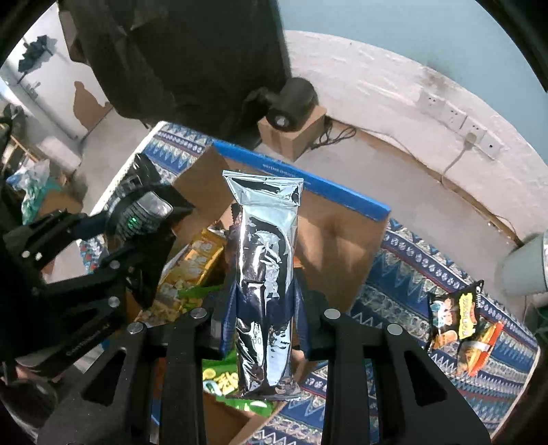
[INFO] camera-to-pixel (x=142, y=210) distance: 4.9 inches.
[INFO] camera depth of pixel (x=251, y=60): 21.2 inches.
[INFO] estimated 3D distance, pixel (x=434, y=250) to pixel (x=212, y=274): 11.6 inches.
